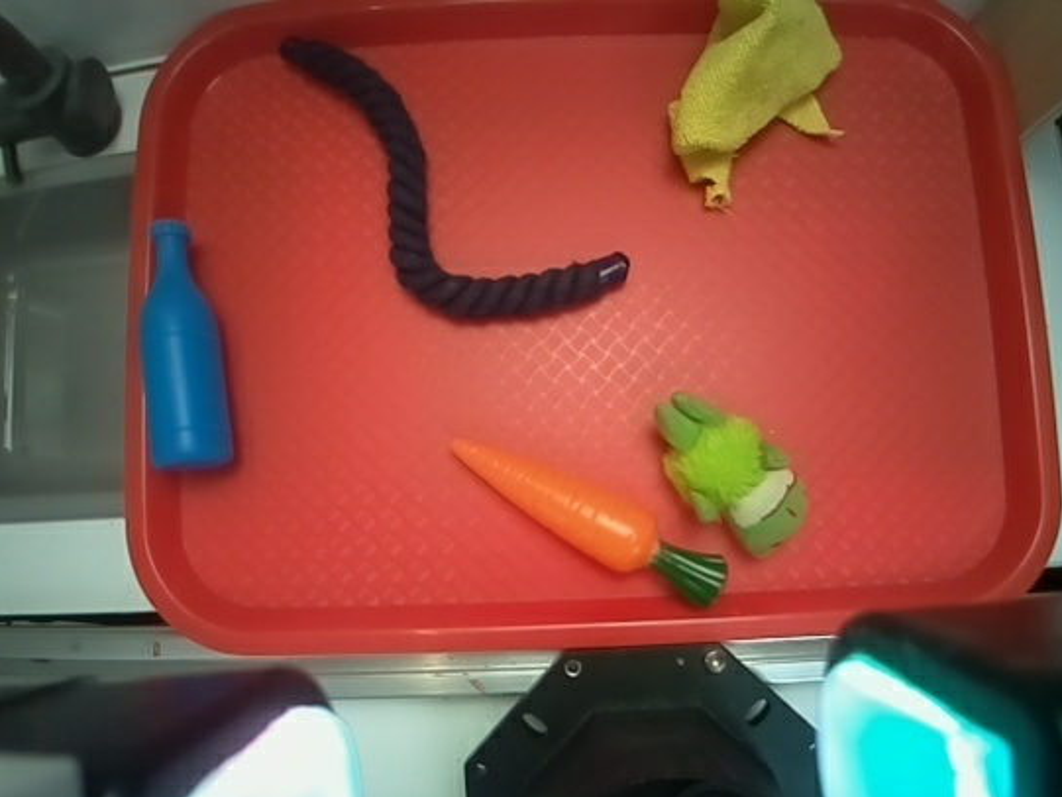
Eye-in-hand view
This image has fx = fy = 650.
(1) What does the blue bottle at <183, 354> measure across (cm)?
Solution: 3.1 centimeters.
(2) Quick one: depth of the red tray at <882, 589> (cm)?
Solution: 28.8 centimeters.
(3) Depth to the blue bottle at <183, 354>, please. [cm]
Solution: 26.5 centimeters.
